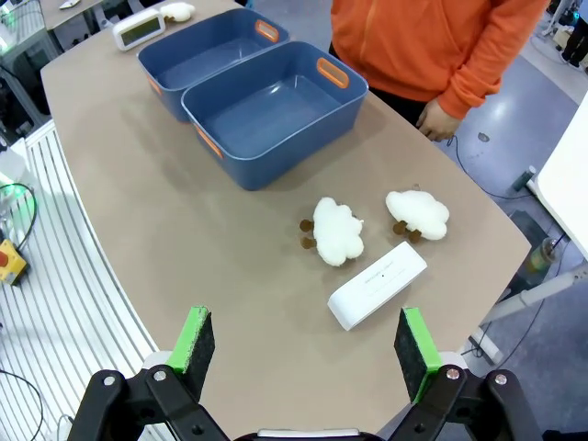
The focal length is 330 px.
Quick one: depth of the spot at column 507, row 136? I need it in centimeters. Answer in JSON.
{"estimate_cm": 180.6}
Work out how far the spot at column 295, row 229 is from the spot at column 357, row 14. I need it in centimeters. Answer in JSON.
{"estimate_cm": 48.3}
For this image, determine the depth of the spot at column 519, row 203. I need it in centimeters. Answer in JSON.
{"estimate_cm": 159.0}
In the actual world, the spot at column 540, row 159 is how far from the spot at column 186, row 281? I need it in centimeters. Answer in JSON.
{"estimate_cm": 225.9}
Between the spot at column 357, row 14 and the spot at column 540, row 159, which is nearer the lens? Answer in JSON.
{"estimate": "spot at column 357, row 14"}
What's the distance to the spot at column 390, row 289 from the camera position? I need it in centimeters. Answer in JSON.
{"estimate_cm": 40.3}
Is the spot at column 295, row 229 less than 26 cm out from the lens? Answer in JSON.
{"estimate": false}
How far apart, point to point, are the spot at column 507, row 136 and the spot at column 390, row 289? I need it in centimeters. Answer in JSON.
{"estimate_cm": 200.1}
